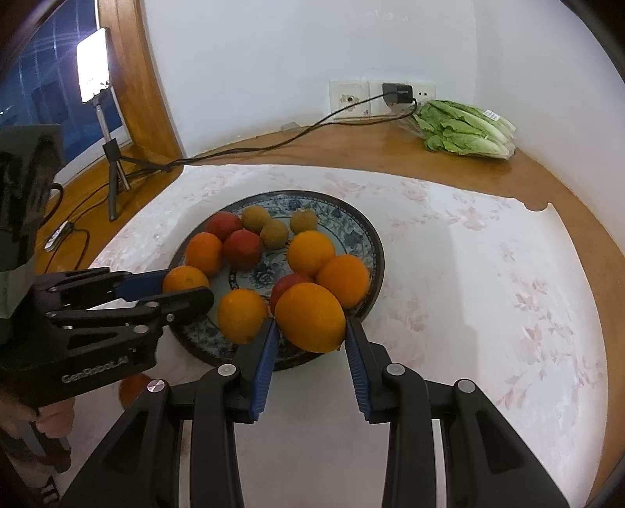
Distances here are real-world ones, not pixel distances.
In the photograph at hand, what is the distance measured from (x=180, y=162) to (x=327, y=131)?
309 millimetres

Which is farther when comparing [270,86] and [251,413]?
[270,86]

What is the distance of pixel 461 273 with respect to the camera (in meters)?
0.17

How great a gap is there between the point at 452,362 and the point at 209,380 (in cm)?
13.8

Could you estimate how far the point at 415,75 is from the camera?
392mm

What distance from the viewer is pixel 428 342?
137 mm

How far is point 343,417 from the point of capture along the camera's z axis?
0.377 ft

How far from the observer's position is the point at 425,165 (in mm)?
296

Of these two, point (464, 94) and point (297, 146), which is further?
point (464, 94)

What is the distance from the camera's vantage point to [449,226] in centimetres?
20.1

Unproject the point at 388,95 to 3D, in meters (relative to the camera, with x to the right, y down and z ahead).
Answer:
(0.152, -0.335, 0.382)

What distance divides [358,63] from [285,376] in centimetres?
55.1

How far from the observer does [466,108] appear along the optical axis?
1.001 ft

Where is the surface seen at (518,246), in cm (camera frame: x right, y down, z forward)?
(20.2, -1.6, 17.1)

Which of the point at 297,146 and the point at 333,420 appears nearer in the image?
the point at 333,420

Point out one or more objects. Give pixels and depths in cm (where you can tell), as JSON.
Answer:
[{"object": "larger orange", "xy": [310, 316], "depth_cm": 11.0}, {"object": "red fruit", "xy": [130, 390], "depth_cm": 10.5}, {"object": "tripod", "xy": [112, 152]}, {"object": "blue patterned plate", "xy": [376, 249], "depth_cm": 17.2}]

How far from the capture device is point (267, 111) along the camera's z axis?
16.47 inches

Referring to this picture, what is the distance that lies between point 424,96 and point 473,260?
488 millimetres
